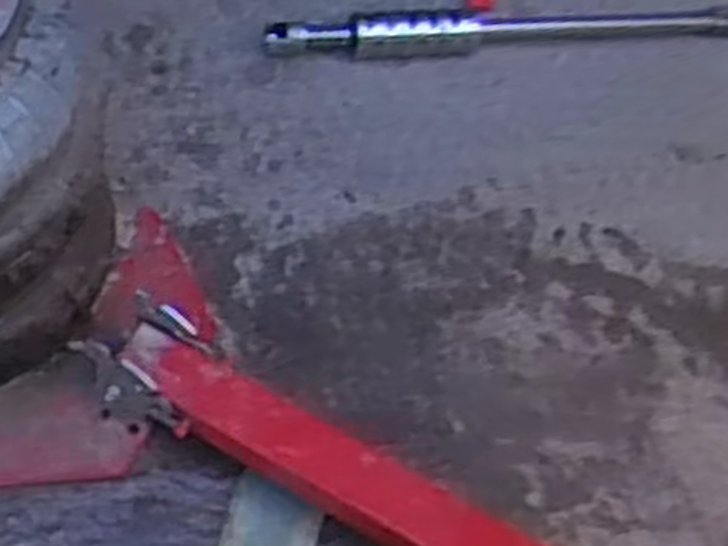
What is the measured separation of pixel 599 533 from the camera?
30.43 inches

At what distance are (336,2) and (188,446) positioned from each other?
1.183 feet

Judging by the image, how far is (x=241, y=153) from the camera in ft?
2.83

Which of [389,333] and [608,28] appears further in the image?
[608,28]

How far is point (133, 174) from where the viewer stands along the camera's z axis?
848 millimetres

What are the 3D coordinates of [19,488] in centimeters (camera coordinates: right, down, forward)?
(-21.2, 13.4, 73.7)

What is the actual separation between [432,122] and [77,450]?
0.34 meters

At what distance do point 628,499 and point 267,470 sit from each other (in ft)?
0.72

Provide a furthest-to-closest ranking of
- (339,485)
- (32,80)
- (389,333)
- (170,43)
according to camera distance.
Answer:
(170,43)
(389,333)
(339,485)
(32,80)

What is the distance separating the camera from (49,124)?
0.57 metres

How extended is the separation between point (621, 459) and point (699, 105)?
26.8 centimetres

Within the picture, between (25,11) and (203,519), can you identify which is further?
(203,519)

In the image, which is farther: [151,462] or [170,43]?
[170,43]

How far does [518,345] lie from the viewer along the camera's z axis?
81.3 cm

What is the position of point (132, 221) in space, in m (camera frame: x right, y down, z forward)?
(-0.158, -0.035, 0.824)

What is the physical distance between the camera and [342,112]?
881 millimetres

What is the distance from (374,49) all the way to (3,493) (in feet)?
1.33

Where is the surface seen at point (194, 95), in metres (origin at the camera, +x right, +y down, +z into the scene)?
(-0.123, -0.130, 0.884)

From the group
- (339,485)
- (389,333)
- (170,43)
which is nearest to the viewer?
(339,485)

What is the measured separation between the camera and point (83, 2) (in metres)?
0.91

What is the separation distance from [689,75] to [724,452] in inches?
10.91

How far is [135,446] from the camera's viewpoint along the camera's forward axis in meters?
0.75

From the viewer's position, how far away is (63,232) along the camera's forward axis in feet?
2.11
